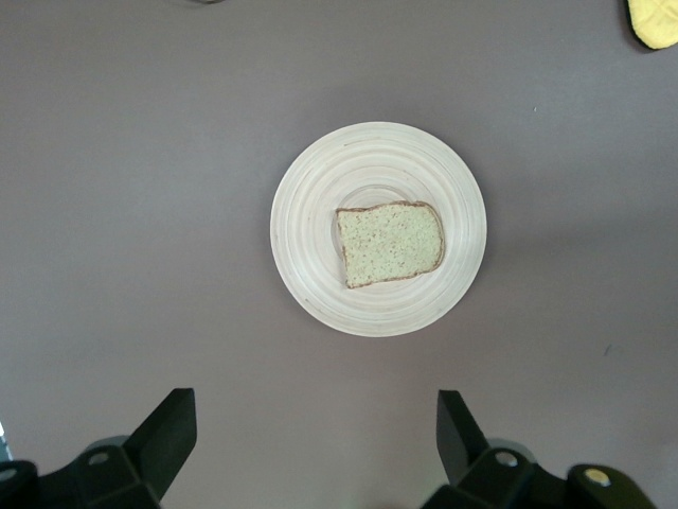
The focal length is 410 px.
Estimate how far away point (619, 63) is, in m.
0.548
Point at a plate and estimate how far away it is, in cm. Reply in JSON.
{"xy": [371, 163], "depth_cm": 57.9}
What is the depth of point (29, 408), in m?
0.719
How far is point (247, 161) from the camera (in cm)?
61.1
